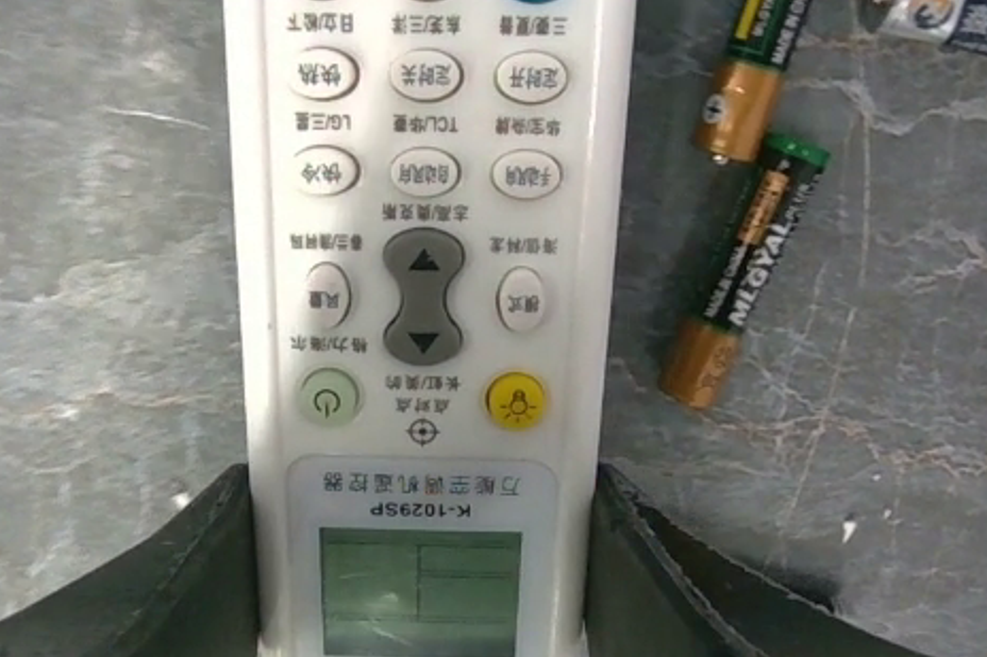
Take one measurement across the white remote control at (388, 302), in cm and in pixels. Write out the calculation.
Physical size ≈ 4.8 cm
Endpoints: (241, 302), (609, 302)
Size in pixels = 609 − 241 = 368 px
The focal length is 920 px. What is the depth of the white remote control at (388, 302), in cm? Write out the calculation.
Depth = focal length × physical size / size in pixels = 920 × 4.8 / 368 = 12.0 cm
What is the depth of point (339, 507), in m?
0.129
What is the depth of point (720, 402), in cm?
15.4
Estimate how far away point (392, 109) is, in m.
0.111
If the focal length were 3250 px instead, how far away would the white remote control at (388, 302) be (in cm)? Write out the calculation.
Depth = focal length × physical size / size in pixels = 3250 × 4.8 / 368 = 42.4 cm
